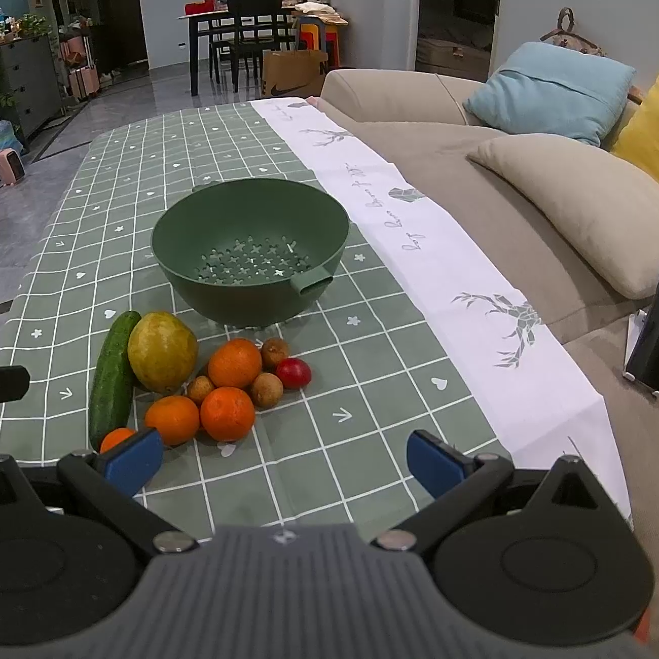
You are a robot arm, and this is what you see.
Operator: Tell me if the small brown round fruit seen at (x=267, y=388) would slide into a 1 cm opening without touching the sides.
Robot: no
Operator: Distance, the cucumber seen at (x=112, y=388) to the green plastic bowl seen at (x=250, y=252)?
Robot: 24.0 cm
Operator: Is the cucumber or is the green plastic bowl the farther one from the camera?
Robot: the green plastic bowl
